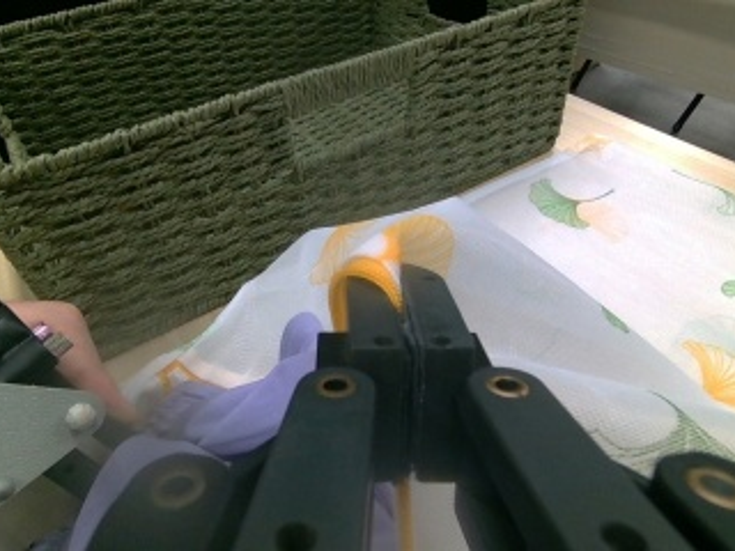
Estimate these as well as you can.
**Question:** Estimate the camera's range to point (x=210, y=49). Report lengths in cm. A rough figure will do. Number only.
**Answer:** 46

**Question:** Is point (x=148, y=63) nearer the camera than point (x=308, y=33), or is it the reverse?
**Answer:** point (x=148, y=63)

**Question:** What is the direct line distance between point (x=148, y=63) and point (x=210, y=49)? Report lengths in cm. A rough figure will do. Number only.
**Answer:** 6

